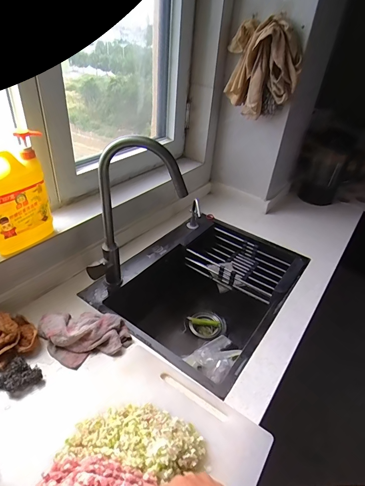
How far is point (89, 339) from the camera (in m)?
0.694
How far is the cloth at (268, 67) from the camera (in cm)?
106.0
